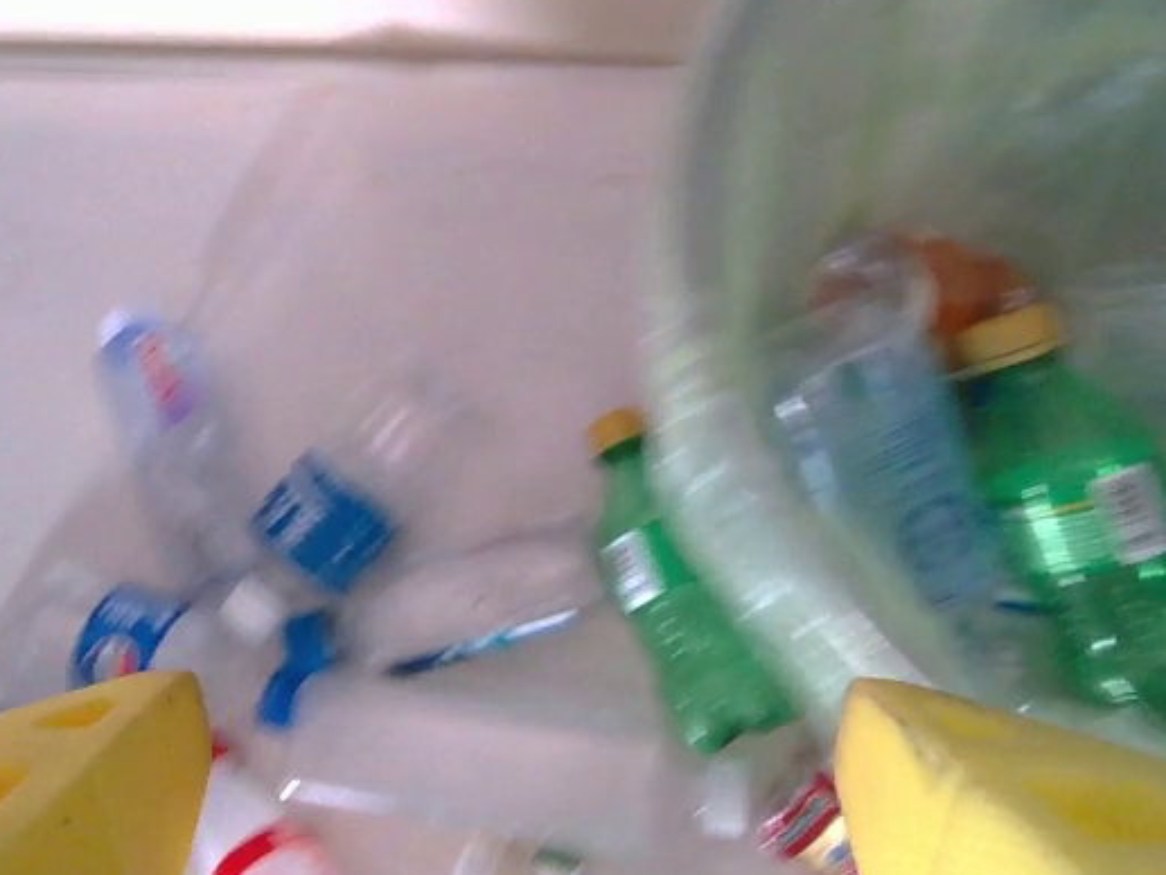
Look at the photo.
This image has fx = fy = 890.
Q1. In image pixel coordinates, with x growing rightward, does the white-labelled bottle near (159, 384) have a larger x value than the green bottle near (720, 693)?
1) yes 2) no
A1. 2) no

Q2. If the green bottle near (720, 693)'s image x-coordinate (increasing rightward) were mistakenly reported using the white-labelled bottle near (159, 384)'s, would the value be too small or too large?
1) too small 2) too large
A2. 1) too small

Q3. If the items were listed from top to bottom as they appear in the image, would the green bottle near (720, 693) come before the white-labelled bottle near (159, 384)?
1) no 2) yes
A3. 1) no

